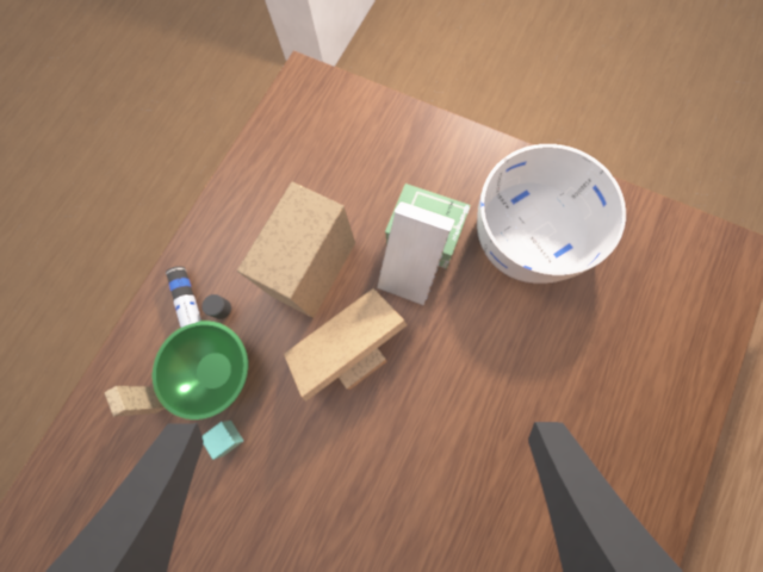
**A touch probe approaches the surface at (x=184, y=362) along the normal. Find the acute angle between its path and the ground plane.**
49 degrees.

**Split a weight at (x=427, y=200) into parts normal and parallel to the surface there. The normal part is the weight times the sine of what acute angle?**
90 degrees.

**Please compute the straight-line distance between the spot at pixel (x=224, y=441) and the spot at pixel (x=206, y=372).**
0.080 m.

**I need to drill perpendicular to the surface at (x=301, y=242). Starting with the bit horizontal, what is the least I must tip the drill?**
90 degrees.

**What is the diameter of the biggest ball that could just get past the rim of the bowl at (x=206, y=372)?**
0.089 m.

